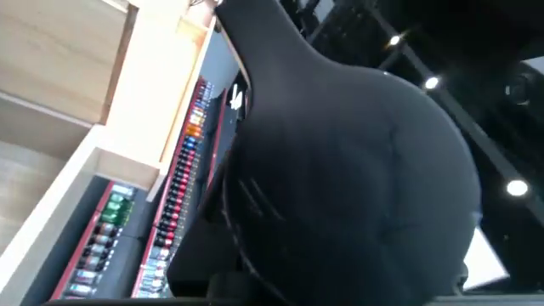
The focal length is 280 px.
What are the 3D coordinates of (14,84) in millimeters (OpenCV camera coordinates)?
(-554, -147, 591)

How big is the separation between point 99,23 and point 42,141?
35.1 centimetres

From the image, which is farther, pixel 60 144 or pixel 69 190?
pixel 60 144

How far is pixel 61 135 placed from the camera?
26.25 inches

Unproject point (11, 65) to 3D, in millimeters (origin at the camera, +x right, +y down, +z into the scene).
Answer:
(-537, -179, 566)

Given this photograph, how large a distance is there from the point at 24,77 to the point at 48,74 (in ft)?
0.178

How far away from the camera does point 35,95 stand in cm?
61.1

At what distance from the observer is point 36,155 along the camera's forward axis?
0.687 meters

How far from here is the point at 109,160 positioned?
742 mm

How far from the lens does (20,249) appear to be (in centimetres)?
40.7

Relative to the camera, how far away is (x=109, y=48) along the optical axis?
559mm

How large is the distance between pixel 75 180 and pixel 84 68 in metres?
0.236

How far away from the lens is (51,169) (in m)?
0.685

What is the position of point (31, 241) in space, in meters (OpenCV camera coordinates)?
(-0.370, 0.138, 0.422)

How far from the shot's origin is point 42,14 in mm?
509

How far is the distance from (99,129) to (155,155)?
0.187 meters

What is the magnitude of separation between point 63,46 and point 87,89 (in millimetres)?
96

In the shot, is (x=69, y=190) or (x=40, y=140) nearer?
(x=69, y=190)

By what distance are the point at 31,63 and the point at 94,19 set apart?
178mm

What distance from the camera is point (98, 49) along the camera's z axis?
558mm
